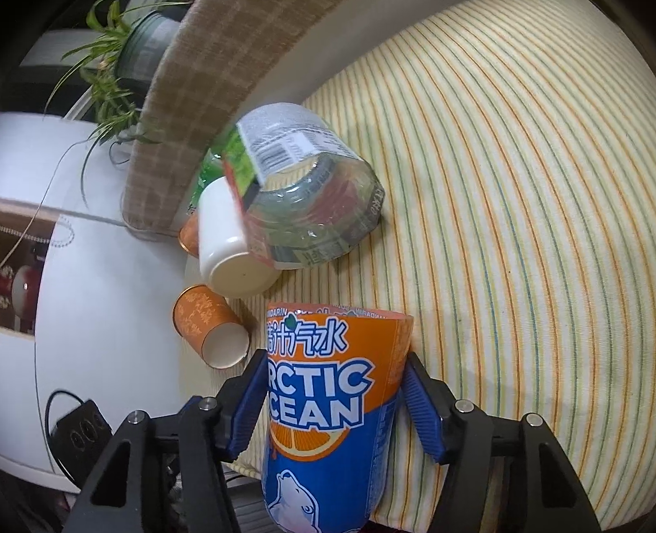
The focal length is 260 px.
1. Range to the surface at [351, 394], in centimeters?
Approximately 7.7cm
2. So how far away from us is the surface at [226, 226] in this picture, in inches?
Approximately 7.1in
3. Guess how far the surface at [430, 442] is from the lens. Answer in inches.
Approximately 2.6in
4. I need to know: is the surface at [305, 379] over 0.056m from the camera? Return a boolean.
True
